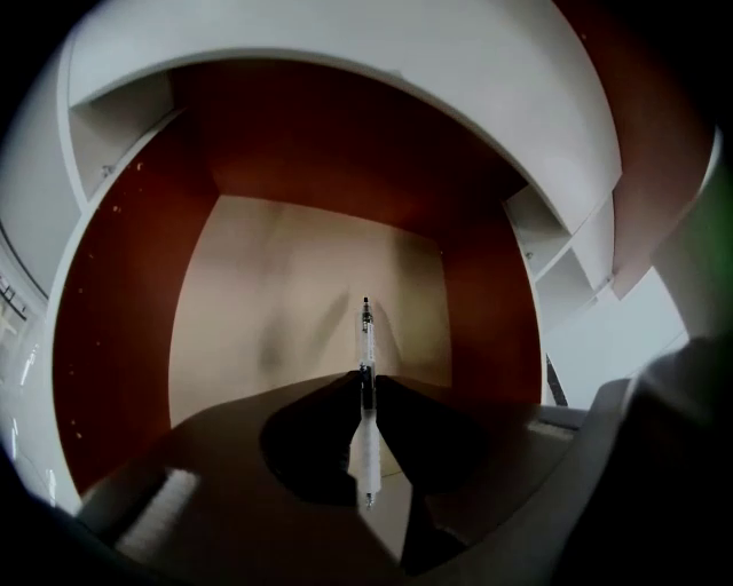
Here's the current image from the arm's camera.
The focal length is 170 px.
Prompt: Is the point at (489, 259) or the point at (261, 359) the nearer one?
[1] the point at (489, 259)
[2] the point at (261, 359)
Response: 2

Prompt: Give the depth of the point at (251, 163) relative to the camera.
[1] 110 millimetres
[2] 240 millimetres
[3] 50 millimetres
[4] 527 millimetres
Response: 1

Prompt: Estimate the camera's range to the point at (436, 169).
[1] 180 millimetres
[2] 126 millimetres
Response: 2

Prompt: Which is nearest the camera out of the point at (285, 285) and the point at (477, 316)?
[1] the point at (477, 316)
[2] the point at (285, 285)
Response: 2

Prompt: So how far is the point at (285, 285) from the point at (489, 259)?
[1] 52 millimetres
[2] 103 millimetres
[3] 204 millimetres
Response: 3

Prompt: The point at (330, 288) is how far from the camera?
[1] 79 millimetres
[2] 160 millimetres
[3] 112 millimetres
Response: 2

